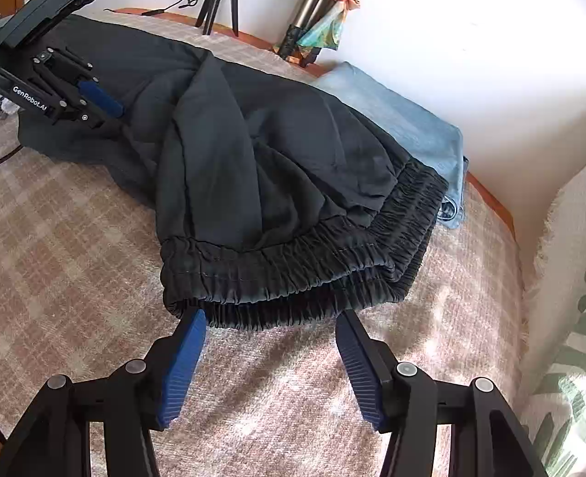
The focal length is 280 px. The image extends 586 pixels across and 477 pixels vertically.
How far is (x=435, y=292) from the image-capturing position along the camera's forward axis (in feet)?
0.77

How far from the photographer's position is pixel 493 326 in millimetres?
242

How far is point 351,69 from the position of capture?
41.7 cm

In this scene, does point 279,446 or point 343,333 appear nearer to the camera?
point 343,333

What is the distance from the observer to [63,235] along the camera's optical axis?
0.15 metres

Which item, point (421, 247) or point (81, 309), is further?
point (421, 247)

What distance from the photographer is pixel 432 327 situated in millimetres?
210

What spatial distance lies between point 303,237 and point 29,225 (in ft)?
0.66

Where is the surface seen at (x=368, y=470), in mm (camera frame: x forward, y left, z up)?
(131, -52, -147)

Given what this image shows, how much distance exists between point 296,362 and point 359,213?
127 millimetres

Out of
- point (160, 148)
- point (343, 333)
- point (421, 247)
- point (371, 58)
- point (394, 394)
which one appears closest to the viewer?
point (394, 394)

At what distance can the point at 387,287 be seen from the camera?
17.4cm

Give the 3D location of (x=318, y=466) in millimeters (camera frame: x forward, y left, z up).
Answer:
(127, -19, -134)

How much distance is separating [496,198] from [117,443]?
618 millimetres

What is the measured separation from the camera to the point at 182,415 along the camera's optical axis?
12.2 centimetres

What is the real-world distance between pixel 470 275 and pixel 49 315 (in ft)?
1.24

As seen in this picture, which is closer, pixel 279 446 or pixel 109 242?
pixel 279 446

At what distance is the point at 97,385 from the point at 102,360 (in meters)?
0.08

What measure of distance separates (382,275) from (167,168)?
0.526 ft

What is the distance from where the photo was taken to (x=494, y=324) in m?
0.25

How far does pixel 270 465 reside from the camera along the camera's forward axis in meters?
0.12

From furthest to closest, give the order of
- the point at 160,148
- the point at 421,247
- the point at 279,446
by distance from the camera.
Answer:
the point at 421,247 → the point at 160,148 → the point at 279,446

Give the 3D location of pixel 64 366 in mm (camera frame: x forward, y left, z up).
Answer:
(108, 127, -74)
